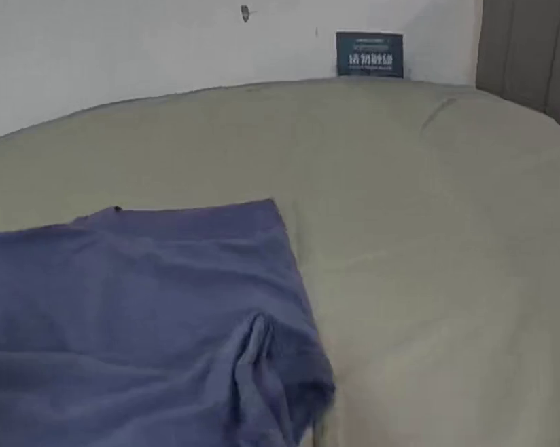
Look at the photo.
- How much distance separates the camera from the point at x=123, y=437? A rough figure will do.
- It's 17 cm away.
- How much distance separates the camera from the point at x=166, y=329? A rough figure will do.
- It's 23 cm away.
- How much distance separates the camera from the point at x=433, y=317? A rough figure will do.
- It's 25 cm away.
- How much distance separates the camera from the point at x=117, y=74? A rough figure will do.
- It's 94 cm away.
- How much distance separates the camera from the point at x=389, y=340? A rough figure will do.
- It's 24 cm away.
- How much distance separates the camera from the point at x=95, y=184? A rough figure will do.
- It's 48 cm away.
